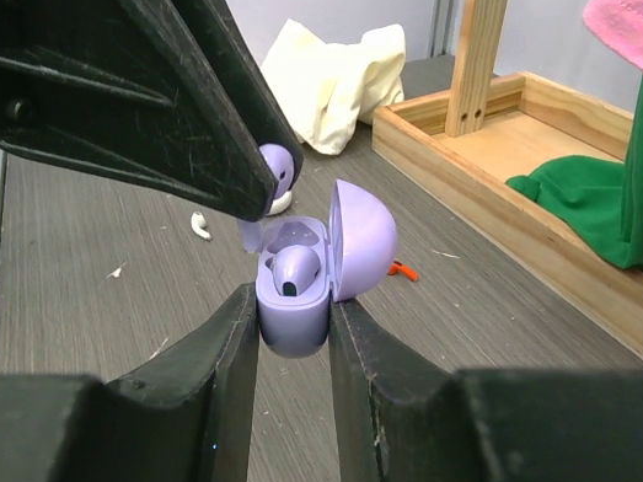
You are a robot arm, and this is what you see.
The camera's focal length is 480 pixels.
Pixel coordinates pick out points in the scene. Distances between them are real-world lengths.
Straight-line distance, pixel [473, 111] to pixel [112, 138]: 52.6 centimeters.
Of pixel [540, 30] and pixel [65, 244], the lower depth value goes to pixel [65, 244].
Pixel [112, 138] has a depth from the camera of 12.8 centimeters.
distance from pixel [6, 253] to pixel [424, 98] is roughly 47.0 centimeters
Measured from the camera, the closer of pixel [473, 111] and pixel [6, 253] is pixel [6, 253].
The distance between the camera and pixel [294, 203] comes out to 49.6 centimeters.
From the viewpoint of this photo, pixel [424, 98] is 56.7 centimeters away.
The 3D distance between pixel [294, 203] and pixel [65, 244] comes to 22.5 centimeters.
